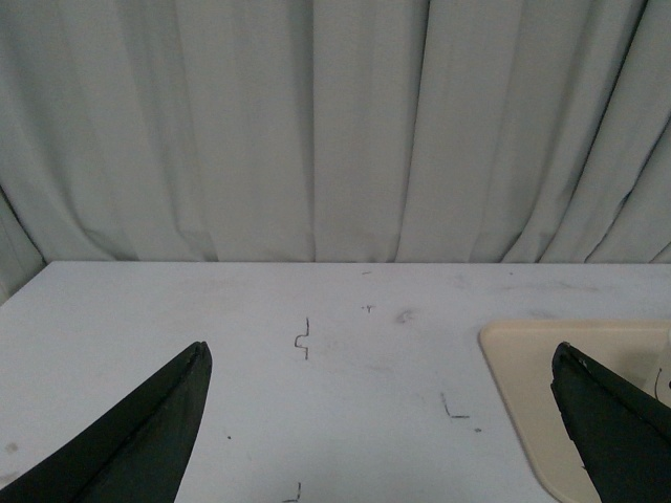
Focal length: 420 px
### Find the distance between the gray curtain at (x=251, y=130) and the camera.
48.8 cm, roughly.

